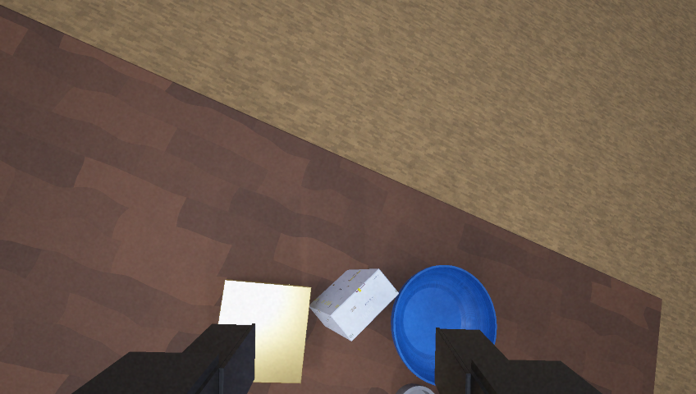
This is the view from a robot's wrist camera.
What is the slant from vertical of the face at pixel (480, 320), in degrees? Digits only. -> 39
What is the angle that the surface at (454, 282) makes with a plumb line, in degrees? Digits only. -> 49
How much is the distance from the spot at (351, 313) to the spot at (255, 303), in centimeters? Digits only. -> 9.4
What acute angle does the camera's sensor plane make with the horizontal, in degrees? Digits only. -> 20
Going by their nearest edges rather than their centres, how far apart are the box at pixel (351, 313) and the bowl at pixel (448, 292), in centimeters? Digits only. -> 2.9
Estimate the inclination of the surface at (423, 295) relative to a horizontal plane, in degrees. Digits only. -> 0
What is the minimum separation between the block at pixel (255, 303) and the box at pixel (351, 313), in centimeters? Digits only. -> 1.0
